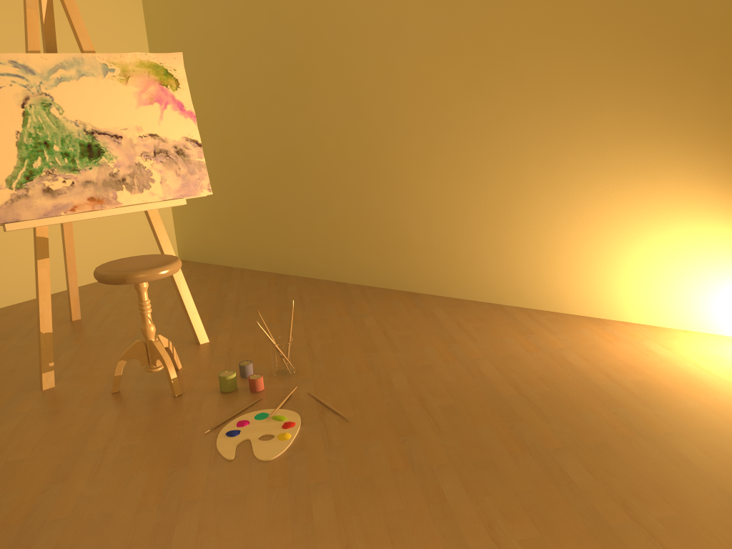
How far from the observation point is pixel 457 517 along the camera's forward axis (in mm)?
1762

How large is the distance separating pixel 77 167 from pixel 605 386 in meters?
2.45

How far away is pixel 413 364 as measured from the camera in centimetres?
281

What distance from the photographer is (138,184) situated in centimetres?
301

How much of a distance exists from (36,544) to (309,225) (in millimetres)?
2790

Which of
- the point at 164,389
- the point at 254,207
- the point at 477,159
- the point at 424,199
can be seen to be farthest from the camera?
the point at 254,207

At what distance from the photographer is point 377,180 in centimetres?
386

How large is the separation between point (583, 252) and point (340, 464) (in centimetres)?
180

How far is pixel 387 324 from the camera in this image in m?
3.35

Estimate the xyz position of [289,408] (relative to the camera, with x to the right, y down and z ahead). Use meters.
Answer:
(-0.30, 0.52, 2.48)

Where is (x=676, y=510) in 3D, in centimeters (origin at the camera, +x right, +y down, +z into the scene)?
(85, 65, 173)

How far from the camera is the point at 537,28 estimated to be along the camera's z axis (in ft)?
10.1

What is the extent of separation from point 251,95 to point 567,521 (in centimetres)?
347

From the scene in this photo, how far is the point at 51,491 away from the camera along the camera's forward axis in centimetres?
202

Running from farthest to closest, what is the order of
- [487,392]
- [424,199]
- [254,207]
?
[254,207] → [424,199] → [487,392]

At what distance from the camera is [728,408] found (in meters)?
2.26

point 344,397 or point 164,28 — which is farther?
point 164,28

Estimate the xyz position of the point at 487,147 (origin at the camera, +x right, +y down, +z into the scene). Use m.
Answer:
(0.65, -0.68, 3.38)

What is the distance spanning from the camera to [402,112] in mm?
3637

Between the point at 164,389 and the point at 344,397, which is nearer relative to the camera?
the point at 344,397

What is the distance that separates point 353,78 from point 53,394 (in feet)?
7.72

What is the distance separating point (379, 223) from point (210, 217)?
1600 millimetres

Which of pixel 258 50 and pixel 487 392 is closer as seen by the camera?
pixel 487 392
